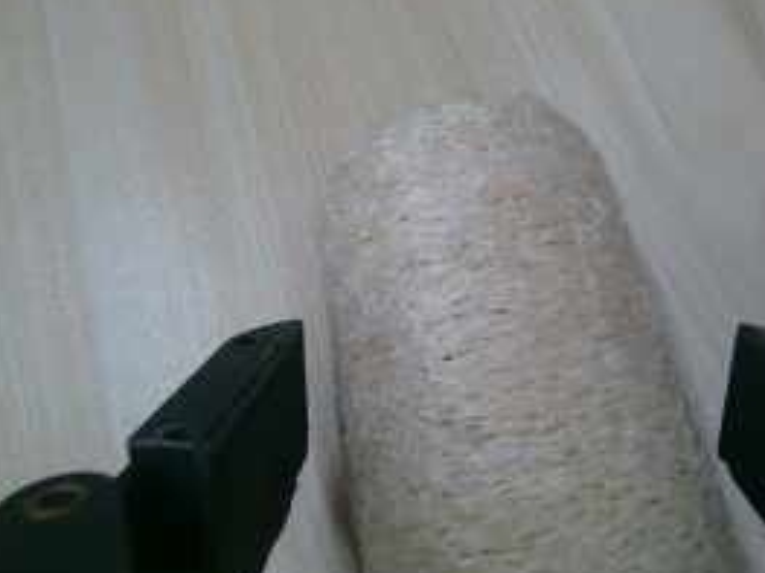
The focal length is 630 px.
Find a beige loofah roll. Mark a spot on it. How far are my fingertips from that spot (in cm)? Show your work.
Where the fingertips would meet: at (502, 350), depth ≈ 11.2 cm
Beige loofah roll: at (551, 548), depth ≈ 6.4 cm
Ahead = object depth - fingertip depth = 6.4 - 11.2 = -4.8 cm
Right of the fingertips ≈ 0.1 cm
Down from the fingertips ≈ 1.7 cm
Total distance = √(ahead² + right² + down²) = √((-4.8)² + 0.1² + 1.7²) = 5.1 cm
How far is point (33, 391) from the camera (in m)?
0.120
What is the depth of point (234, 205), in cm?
13.1
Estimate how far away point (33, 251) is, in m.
0.129
